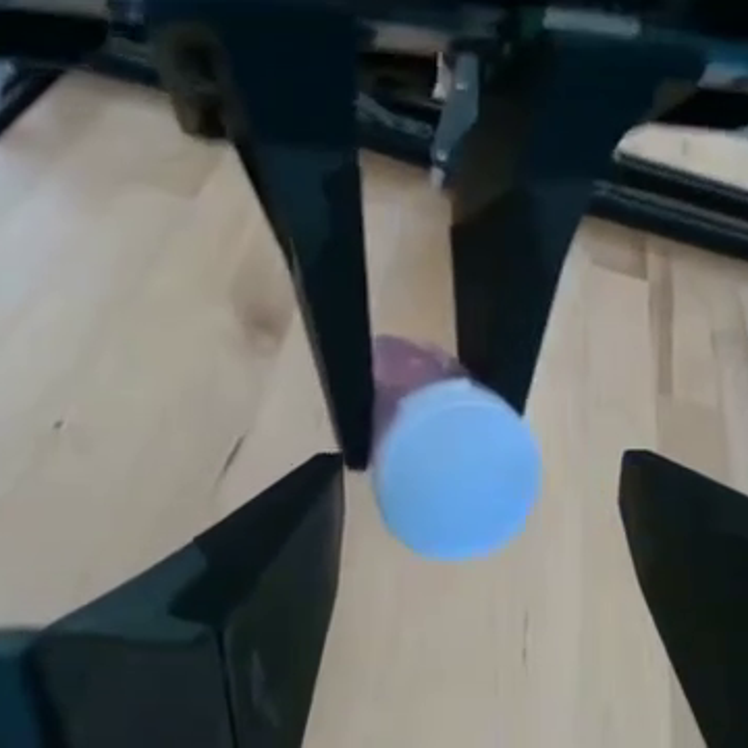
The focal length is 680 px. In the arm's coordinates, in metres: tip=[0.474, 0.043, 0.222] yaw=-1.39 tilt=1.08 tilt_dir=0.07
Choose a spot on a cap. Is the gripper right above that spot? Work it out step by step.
Cap: at (451, 472)
Spot straight below the gripper: (487, 486)
Offset right in the picture: about -0.007 m
Offset up in the picture: about -0.002 m
Picture right, in the arm's axes = (cos(yaw), sin(yaw)) = (cos(-1.39), sin(-1.39)) = (0.180, -0.984)
Picture up, in the arm's axes = (-sin(yaw), cos(yaw)) = (0.984, 0.180)
Move = offset right * picture right + offset up * picture up = -0.007 * (0.180, -0.984) + (-0.002) * (0.984, 0.180) = (-0.003, 0.007) m
Target = tip + move = (0.474, 0.043) + (-0.003, 0.007) = (0.471, 0.050) m
Length of the move = sqrt((-0.003)^2 + 0.007^2) = 0.008 m
Lined up (within 0.02 m)? 0.008 < 0.02, so yes
